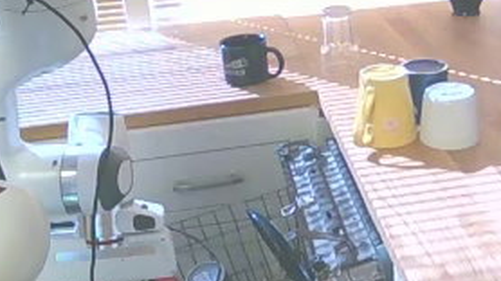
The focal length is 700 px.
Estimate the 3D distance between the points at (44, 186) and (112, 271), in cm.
20.6
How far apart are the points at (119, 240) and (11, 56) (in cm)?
34.2
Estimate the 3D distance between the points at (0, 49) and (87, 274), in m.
0.384
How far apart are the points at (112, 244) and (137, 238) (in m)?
0.036
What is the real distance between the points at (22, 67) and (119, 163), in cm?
18.2
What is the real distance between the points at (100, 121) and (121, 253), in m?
0.204
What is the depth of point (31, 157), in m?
0.902
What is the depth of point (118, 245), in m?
1.036
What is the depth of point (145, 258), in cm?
104.4
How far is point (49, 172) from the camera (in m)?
0.894
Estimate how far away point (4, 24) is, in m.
0.788
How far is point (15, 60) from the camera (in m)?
0.804
